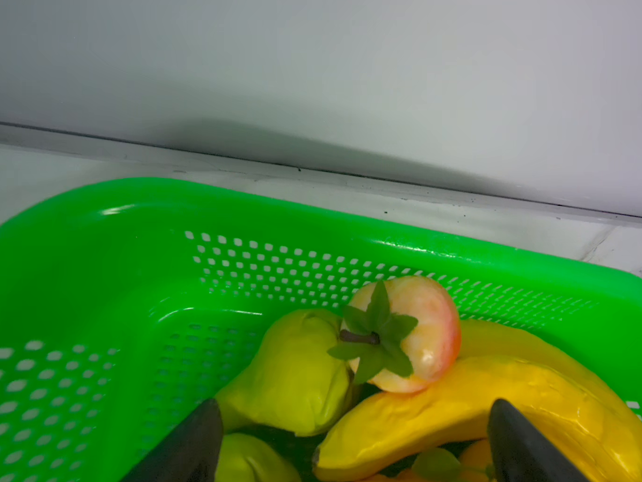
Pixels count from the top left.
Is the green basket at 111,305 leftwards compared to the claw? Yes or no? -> Yes
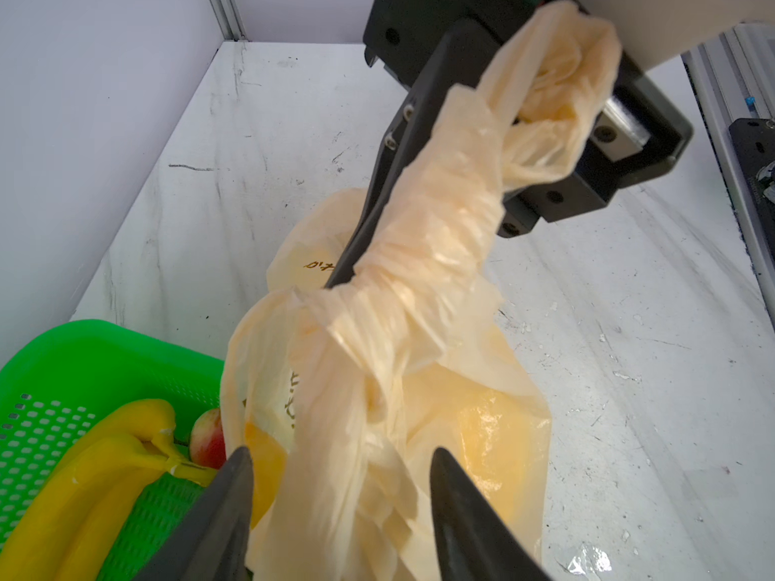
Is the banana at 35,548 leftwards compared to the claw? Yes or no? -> Yes
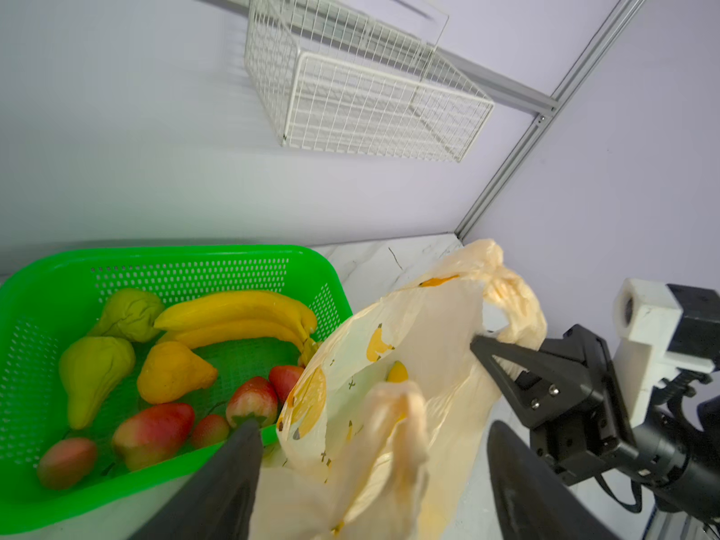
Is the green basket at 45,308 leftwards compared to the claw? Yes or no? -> Yes
